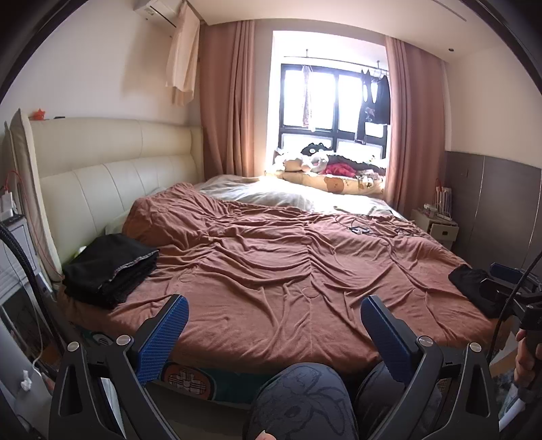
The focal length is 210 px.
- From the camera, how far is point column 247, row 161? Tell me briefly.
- That's 1.84 meters.
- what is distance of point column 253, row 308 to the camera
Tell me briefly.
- 0.50 meters from the camera.
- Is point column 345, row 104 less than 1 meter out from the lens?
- Nope.
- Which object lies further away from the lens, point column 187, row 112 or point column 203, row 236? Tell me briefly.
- Looks like point column 187, row 112.
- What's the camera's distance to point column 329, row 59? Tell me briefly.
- Maybe 1.78 meters.
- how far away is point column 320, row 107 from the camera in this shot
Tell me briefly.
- It's 2.42 meters away.
